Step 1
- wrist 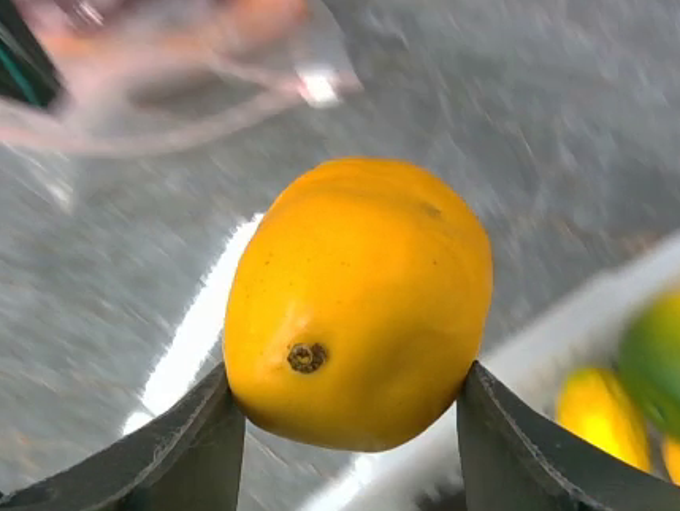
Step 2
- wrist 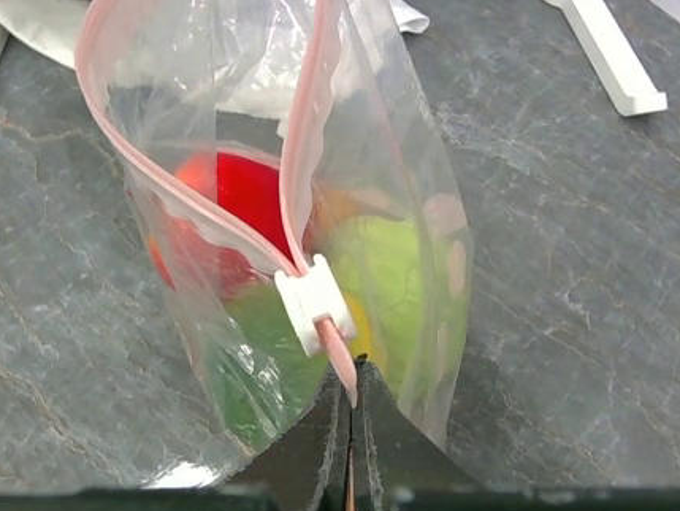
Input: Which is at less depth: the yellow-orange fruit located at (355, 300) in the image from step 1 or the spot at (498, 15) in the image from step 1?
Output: I'd say the yellow-orange fruit located at (355, 300) in the image from step 1.
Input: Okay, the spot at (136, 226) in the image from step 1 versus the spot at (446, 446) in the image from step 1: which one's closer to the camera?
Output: The spot at (446, 446) in the image from step 1, by the look of it.
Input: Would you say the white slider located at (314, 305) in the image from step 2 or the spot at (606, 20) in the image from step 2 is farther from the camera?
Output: My answer is the spot at (606, 20) in the image from step 2.
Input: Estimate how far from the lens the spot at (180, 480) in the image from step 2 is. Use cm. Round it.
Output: Somewhere near 38 centimetres.
